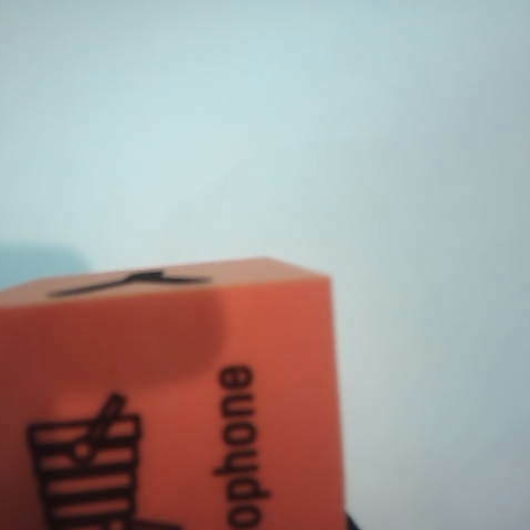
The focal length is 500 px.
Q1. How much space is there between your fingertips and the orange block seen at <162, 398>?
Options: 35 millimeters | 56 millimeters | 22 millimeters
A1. 35 millimeters

